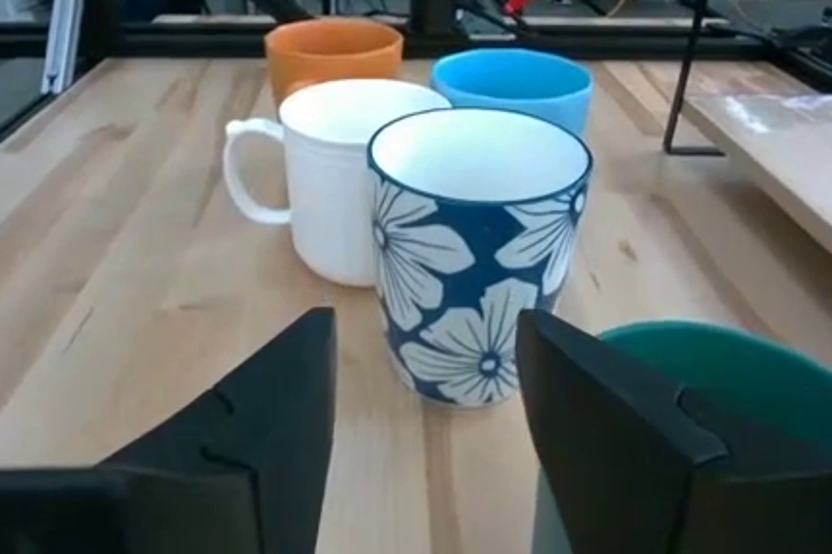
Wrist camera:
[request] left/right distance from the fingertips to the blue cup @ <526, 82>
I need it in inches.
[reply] 3.0 to the right
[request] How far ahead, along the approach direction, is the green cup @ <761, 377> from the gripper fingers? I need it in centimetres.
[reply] 3.6
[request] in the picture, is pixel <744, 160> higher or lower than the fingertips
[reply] higher
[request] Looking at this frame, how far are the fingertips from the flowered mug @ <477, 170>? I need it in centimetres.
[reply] 16.7
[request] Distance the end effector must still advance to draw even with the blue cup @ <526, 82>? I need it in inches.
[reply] 11.6
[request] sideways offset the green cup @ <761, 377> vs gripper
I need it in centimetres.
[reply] 8.3 to the right
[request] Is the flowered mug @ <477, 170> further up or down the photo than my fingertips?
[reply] up
